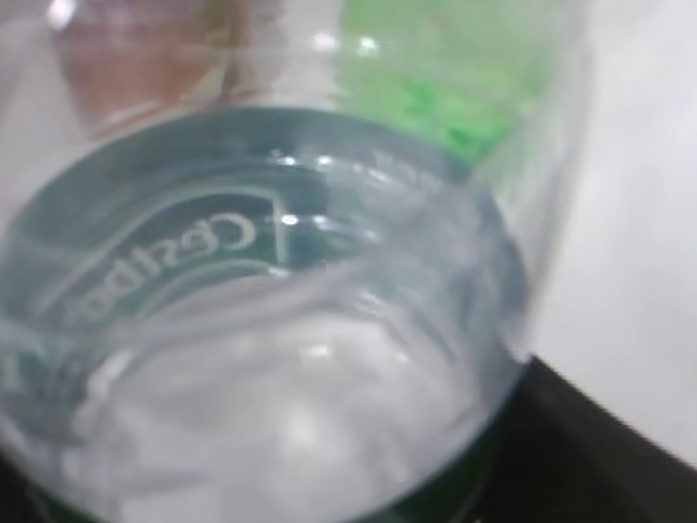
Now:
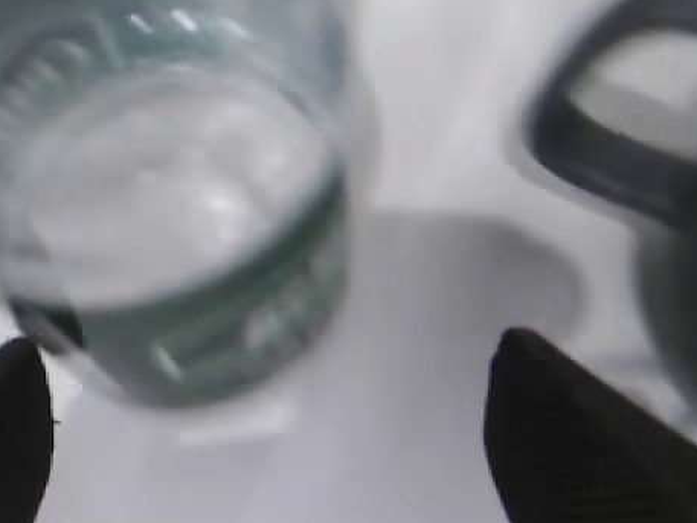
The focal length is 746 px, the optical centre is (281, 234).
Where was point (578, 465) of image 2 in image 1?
on the gripper
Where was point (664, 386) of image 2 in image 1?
out of view
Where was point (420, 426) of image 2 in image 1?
out of view
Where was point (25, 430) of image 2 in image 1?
on the gripper
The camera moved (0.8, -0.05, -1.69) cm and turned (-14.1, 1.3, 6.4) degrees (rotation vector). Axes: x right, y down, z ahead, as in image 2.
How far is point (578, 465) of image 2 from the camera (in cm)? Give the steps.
Same point in image 1: it moves with the camera, so can't triangulate
Estimated depth ≈ 9.0 cm
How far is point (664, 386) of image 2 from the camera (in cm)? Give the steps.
Same point in image 1: out of view, so can't triangulate
Estimated depth ≈ 14.2 cm
